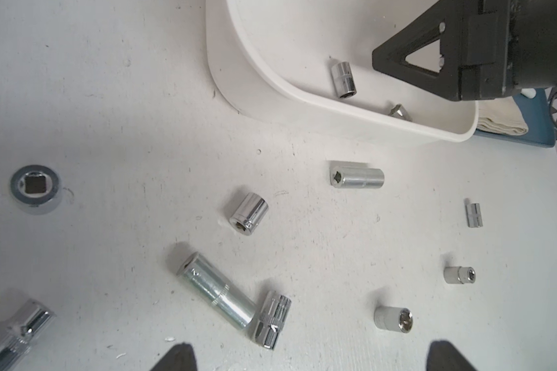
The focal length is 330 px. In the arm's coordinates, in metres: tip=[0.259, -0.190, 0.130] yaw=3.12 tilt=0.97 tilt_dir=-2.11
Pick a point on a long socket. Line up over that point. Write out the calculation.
Long socket: pixel (218, 293)
Going straight down, the gripper lands at: (169, 313)
Error right in the picture: about 0.021 m
Error up in the picture: about 0.009 m
Picture right, in the arm's axes = (cos(yaw), sin(yaw)) = (cos(3.12), sin(3.12)) = (-1.000, 0.022)
Picture up, in the arm's axes = (-sin(yaw), cos(yaw)) = (-0.022, -1.000)
Move = error right * picture right + error up * picture up = 0.021 * (-1.000, 0.022) + 0.009 * (-0.022, -1.000) = (-0.021, -0.009) m
Target = tip + move = (0.259, -0.190) + (-0.021, -0.009) = (0.238, -0.199) m
Length of the move = sqrt((-0.021)^2 + (-0.009)^2) = 0.023 m
Lined up before the move (within 0.02 m)? 0.023 >= 0.02, so no
